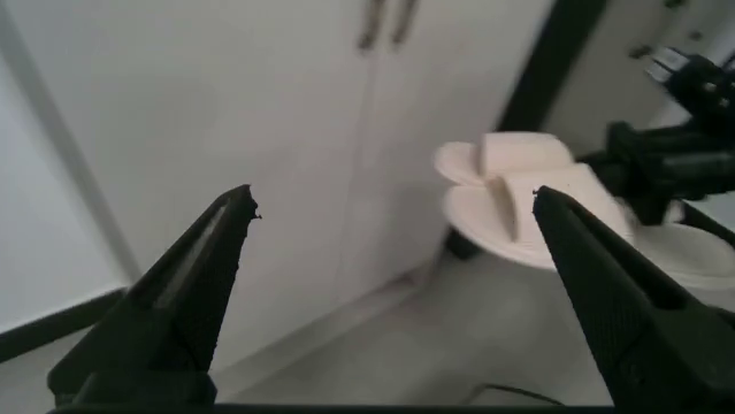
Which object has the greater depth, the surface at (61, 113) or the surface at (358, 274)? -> The surface at (358, 274)
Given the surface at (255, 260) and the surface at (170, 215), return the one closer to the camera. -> The surface at (170, 215)
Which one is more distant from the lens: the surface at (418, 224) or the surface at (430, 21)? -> The surface at (418, 224)
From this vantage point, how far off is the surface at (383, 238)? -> About 49.1cm
